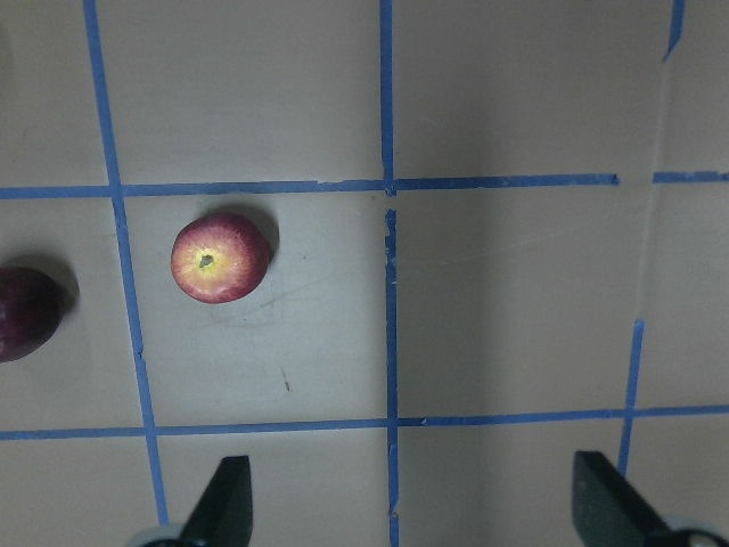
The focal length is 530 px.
In the camera image, if the gripper moves a little to the left, is it moving toward or away from the maroon apple at (31, 299)?
Options: away from | toward
toward
If a caption for this image read 'the red apple at (221, 255) is on the right, the maroon apple at (31, 299) is on the left', would the caption contain an error?
Options: yes | no
no
